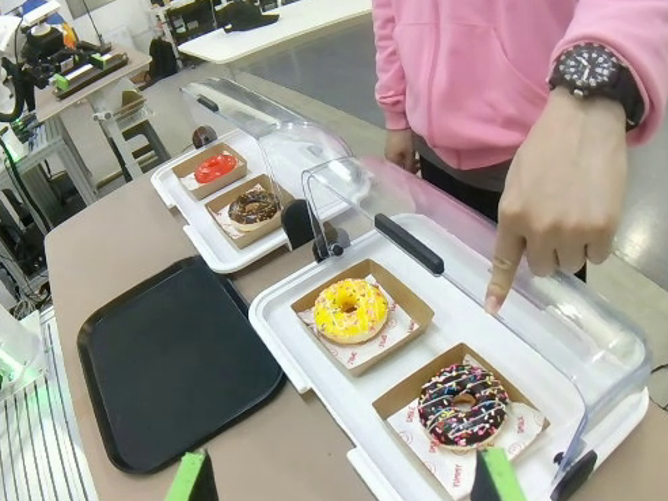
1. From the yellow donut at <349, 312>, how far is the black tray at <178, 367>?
25.2 cm
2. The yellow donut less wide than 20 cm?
Yes
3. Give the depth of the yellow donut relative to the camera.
60.0 cm
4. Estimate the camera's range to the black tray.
65.7 cm
